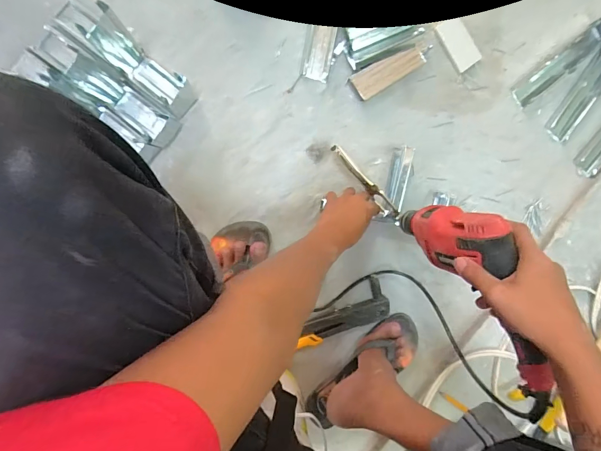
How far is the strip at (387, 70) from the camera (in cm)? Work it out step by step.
Edge pixels: (354, 91), (422, 48)
Real span ≈ 14.8 cm
Span in pixels = √((422 − 354)² + (91 − 48)²) = 80 px
Focal length ≈ 350 px
Depth = focal length × real span ÷ span in pixels = 350 × 14.8 ÷ 80 = 64.8 cm
